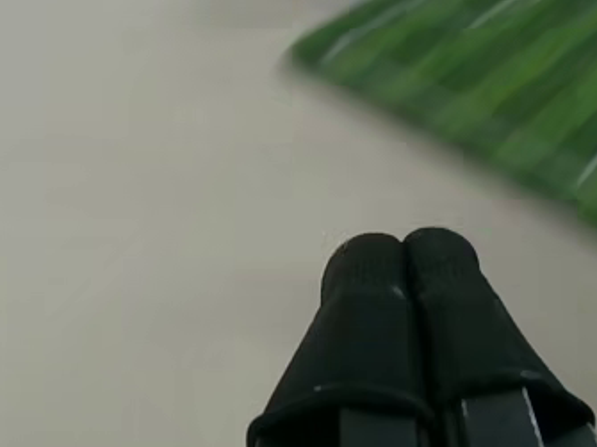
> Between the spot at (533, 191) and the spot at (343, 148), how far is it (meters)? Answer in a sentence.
The distance separating the spot at (343, 148) and the spot at (533, 191) is roughly 0.056 meters.
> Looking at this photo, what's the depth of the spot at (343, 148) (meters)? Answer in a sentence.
The spot at (343, 148) lies at roughly 0.207 meters from the camera.
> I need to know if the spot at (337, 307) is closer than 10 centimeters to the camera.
yes
